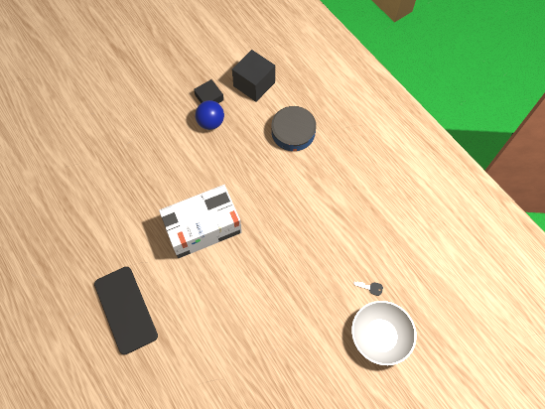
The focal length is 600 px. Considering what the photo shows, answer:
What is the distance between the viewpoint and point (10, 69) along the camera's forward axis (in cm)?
121.7

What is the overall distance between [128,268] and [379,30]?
1742 millimetres

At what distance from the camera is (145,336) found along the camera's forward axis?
39.62 inches

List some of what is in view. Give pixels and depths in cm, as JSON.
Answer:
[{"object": "bowl", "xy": [384, 333], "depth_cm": 101.9}, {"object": "block", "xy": [208, 92], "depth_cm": 117.2}]

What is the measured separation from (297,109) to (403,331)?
1.458 ft

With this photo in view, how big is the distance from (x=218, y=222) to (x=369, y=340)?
0.32 metres

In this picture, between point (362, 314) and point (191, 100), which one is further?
point (191, 100)

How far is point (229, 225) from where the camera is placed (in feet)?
3.37

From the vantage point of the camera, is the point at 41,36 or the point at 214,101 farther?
the point at 41,36

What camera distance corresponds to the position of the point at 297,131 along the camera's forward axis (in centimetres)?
112.6

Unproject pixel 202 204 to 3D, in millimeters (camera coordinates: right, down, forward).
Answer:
(-123, -1, 1034)

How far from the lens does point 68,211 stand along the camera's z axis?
1.10 m

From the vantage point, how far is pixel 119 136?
45.62 inches

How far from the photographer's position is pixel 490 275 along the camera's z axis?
1062 millimetres

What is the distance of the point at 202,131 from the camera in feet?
3.82

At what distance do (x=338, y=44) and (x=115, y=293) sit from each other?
673 mm

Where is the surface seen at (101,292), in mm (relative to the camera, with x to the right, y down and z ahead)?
(-297, 153, 1033)

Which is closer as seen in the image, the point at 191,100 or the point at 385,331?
the point at 385,331
